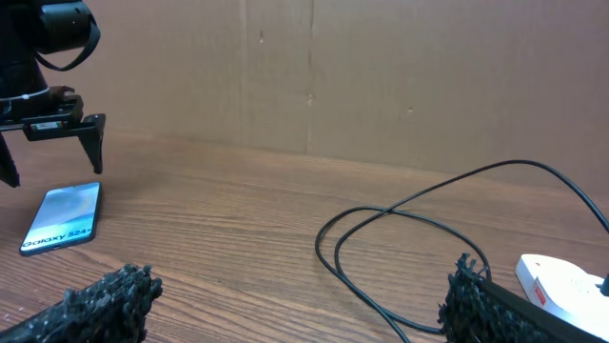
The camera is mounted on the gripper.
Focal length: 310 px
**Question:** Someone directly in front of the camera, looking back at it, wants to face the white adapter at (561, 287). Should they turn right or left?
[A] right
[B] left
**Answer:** B

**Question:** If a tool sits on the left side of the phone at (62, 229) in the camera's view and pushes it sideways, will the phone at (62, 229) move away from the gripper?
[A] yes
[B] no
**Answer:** B

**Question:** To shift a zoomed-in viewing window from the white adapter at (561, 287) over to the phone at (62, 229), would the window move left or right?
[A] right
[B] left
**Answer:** B

